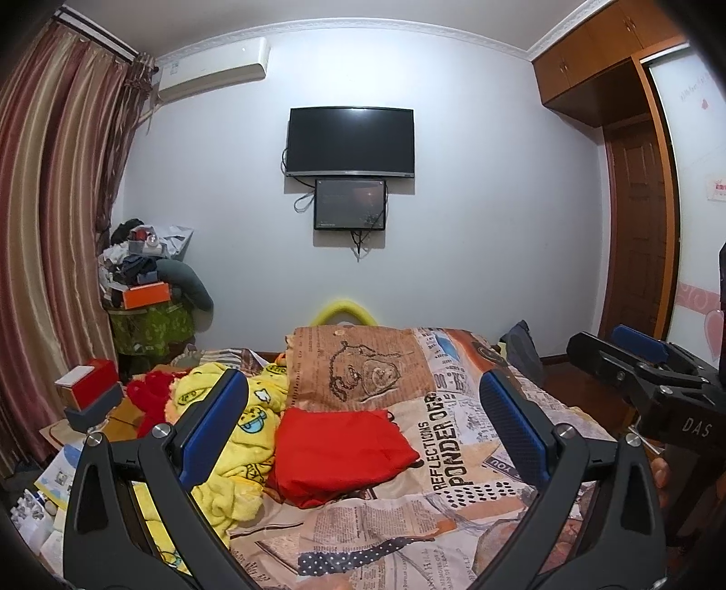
the spot at pixel (563, 409) camera range	52 cm
the spot at pixel (484, 252) camera range	159 cm
the spot at pixel (208, 314) camera range	158 cm
the spot at pixel (556, 121) camera range	140 cm
the spot at pixel (442, 481) camera range	37 cm
the spot at pixel (169, 255) camera range	128 cm
